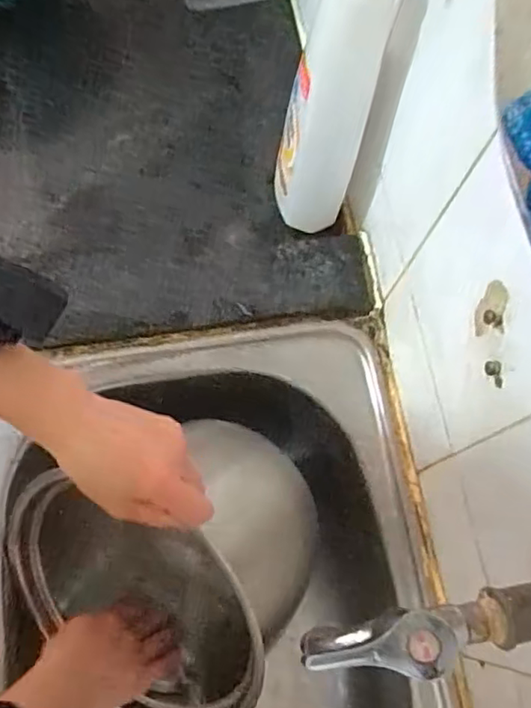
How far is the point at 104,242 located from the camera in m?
0.570

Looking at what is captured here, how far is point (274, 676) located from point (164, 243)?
18.08 inches

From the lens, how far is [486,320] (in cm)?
37.4

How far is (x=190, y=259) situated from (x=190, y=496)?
27.6 cm

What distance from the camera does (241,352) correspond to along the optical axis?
54.1 centimetres

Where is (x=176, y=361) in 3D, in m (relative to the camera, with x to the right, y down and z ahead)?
(-0.083, 0.012, 0.531)

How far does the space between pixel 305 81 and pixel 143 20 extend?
0.294 meters

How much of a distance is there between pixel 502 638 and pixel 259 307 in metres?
0.335

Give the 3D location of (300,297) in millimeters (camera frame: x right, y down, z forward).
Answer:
(26, -44, 548)

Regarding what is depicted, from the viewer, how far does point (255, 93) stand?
2.163ft

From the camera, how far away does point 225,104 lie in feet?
2.151

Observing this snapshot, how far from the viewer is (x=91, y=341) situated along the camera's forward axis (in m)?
0.517

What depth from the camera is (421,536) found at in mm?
496

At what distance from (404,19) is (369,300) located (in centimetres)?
20.4

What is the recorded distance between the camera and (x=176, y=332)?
526 mm

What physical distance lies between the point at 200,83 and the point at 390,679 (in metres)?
0.643

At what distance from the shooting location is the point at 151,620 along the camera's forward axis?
1.629 ft

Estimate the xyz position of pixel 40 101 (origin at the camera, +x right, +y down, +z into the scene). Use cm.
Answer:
(-23.3, -24.8, 62.8)
